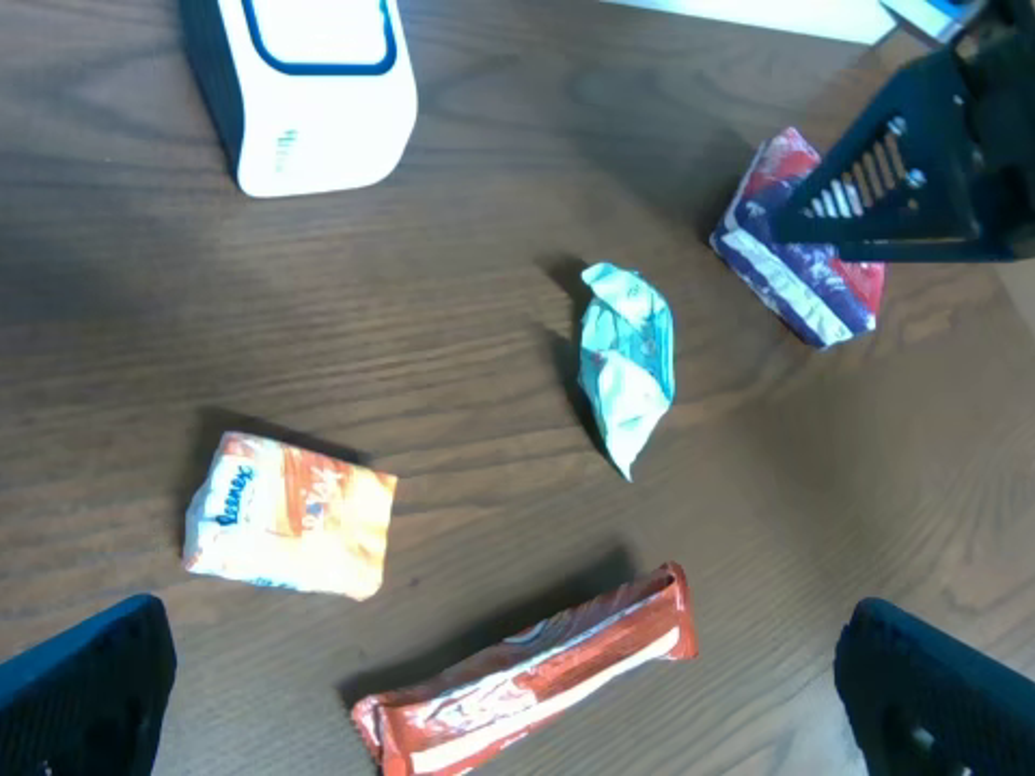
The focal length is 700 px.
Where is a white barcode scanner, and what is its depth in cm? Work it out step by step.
Location: (296, 61)
Edge pixels: (205, 98), (415, 98)
Size in the image = 415 - 205 = 210 px
True size ≈ 9.9 cm
Depth = focal length · true size / size in the image = 700 · 9.9 / 210 = 33.0 cm
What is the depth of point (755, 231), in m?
0.49
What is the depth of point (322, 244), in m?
0.36
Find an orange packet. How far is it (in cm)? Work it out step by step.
Location: (436, 725)
Edge pixels: (514, 636), (551, 719)
Size in the image = √((551 - 514)² + (719 - 636)²) = 91 px
True size ≈ 3.8 cm
Depth = focal length · true size / size in the image = 700 · 3.8 / 91 = 29.2 cm
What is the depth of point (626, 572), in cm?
38.3
